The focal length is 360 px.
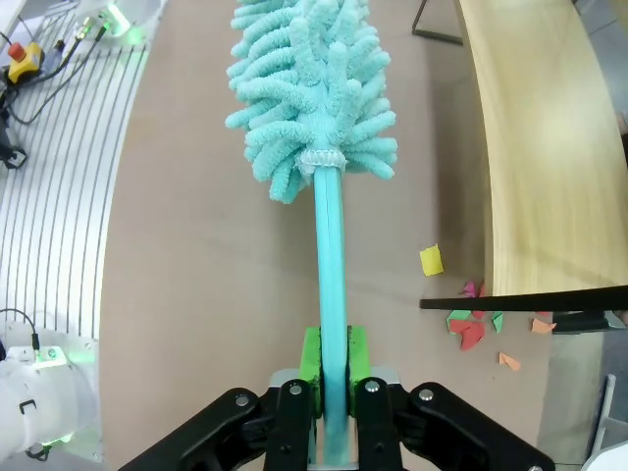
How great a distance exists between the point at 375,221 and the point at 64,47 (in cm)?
80.1

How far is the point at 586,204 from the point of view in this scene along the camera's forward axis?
0.257 meters

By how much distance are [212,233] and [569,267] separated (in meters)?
0.376

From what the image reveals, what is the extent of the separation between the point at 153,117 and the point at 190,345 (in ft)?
0.993

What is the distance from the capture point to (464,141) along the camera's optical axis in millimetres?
432

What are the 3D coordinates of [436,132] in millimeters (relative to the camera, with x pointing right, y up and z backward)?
(163, 146, -432)

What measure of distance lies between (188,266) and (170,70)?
28.4 centimetres

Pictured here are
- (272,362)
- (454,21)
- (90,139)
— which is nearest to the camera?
(272,362)

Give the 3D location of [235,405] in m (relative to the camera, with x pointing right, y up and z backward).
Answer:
(-0.023, -0.049, -0.096)

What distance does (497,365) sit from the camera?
15.40 inches

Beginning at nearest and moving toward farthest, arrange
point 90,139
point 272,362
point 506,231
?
point 506,231
point 272,362
point 90,139

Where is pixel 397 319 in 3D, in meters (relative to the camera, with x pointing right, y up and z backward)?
(0.099, -0.089, -0.397)

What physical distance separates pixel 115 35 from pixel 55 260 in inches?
18.75

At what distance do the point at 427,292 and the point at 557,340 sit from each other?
1.245 meters

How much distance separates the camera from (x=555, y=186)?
0.257 m

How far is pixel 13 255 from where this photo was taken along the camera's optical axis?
0.525m

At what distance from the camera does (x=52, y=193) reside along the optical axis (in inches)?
21.49

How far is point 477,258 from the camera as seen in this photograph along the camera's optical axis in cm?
40.9

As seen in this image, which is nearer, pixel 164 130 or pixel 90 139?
pixel 164 130

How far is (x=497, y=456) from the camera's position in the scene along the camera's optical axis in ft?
0.227

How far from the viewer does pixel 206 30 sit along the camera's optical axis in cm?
44.8

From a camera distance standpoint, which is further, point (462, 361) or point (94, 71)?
point (94, 71)

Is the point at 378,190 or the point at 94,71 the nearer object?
the point at 378,190
